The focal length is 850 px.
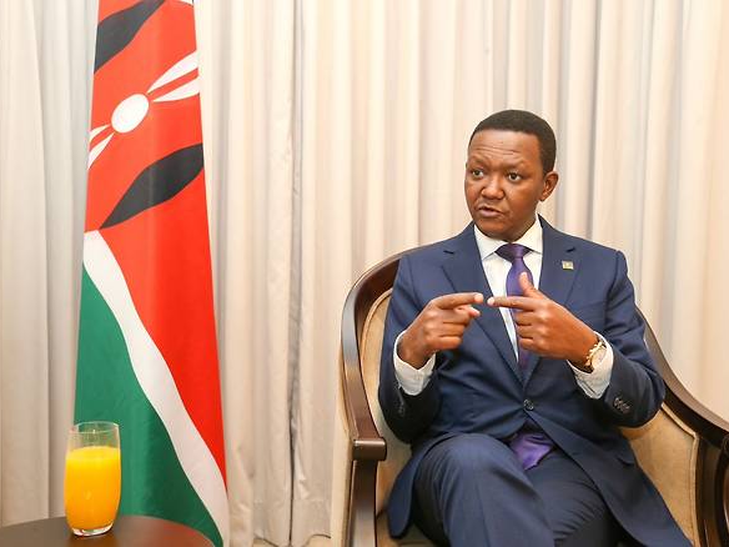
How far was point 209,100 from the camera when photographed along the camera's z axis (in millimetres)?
2625

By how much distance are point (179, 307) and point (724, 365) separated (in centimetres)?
173

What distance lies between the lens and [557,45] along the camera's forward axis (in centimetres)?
277

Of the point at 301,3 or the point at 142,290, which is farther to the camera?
the point at 301,3

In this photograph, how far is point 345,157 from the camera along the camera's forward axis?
269 cm

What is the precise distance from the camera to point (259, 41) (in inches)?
105

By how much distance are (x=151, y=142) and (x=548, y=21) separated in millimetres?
1369

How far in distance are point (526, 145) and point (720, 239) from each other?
1.06 metres

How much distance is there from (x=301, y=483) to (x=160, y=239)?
106 centimetres

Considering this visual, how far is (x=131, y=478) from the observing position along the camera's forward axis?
2.08 metres

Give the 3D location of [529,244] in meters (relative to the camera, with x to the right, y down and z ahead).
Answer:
(0.40, -0.07, 2.06)

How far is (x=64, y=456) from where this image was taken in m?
2.58

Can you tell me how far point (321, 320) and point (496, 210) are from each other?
0.94m

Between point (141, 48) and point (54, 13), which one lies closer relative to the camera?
point (141, 48)

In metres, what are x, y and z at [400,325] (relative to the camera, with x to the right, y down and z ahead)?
(0.08, 0.12, 1.98)

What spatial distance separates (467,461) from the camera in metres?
1.61

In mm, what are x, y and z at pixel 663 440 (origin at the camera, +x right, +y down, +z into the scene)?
(685, 382, 1944)

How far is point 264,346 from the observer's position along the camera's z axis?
2.77 metres

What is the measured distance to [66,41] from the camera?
8.15 feet

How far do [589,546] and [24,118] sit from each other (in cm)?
187

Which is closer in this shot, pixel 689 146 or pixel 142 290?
pixel 142 290
